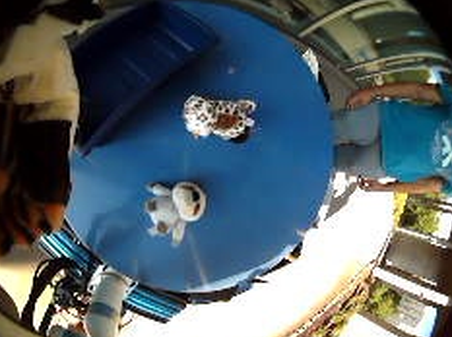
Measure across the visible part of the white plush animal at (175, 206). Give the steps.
True span: about 13.5 cm
Edges: (175, 184), (175, 245)
Span in the image = 245 - 184 = 61 px
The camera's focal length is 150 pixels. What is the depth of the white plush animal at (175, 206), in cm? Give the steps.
Depth = focal length * true span / span in the image = 150 * 13.5 / 61 = 33.2 cm
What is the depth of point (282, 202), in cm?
47.8
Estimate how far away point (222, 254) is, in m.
0.427
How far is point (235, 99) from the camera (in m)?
0.385
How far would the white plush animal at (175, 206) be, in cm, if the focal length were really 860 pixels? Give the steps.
Depth = focal length * true span / span in the image = 860 * 13.5 / 61 = 190.3 cm
